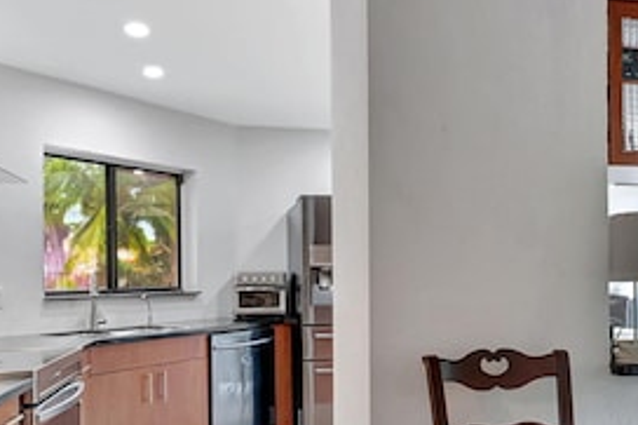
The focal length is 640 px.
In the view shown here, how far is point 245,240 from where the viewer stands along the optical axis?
505 cm

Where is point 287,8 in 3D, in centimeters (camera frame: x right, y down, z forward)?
(-12, -89, 298)

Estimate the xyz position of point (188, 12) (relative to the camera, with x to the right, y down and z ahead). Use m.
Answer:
(-0.56, -0.88, 3.08)

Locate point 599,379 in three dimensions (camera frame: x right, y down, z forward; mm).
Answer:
(960, 570, 2032)

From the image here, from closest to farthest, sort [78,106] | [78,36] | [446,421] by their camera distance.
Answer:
[446,421] → [78,36] → [78,106]

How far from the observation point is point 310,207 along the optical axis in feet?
15.5

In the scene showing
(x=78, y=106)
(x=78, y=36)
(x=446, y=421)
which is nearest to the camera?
(x=446, y=421)

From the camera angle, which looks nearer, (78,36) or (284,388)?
(78,36)

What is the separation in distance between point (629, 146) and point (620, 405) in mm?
918

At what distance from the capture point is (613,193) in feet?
16.9

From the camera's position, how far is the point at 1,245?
3719mm

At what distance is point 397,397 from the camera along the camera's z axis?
76.8 inches

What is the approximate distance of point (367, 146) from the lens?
2.03 meters

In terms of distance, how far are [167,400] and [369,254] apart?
2.37 metres

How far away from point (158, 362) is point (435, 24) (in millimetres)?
2661

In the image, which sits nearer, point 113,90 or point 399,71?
point 399,71

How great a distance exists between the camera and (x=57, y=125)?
4077mm

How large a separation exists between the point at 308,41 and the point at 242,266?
2173mm

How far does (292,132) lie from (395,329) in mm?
3442

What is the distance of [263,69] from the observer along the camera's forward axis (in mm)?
3812

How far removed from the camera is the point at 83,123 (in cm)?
421

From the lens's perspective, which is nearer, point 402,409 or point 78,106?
point 402,409

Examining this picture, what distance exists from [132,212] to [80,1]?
6.17ft
